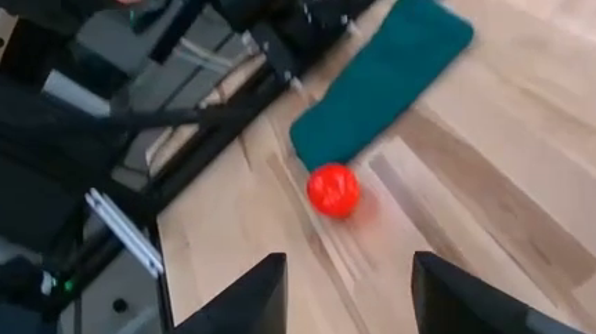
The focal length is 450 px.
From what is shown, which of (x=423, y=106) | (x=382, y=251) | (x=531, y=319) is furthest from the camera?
(x=423, y=106)

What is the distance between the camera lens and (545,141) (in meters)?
0.37

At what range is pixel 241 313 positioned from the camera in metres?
0.07

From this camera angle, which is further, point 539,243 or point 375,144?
point 375,144

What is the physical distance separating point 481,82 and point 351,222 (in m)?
0.19

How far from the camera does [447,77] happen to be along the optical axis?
1.540 ft

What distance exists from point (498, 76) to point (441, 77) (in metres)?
0.06

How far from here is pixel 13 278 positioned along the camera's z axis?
0.69 m

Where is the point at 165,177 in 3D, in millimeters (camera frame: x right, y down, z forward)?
(-209, 18, 716)

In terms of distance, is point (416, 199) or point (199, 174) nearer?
point (416, 199)

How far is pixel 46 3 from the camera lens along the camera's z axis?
240mm

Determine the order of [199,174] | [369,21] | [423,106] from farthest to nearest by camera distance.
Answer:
[199,174] > [369,21] > [423,106]

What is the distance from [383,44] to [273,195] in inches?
8.90

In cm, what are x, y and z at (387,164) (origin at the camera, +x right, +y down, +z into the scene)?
(9.3, -0.2, 46.2)

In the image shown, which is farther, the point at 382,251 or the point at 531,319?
the point at 382,251

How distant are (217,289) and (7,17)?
0.37m

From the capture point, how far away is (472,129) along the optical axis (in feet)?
1.37

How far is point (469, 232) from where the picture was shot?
1.210 feet

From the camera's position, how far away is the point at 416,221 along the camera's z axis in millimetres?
406

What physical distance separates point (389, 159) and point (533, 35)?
0.18 metres

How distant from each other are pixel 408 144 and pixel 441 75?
0.09 meters

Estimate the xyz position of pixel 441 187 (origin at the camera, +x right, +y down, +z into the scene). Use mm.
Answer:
(133, 19, 409)

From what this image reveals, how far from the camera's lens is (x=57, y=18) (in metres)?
0.24
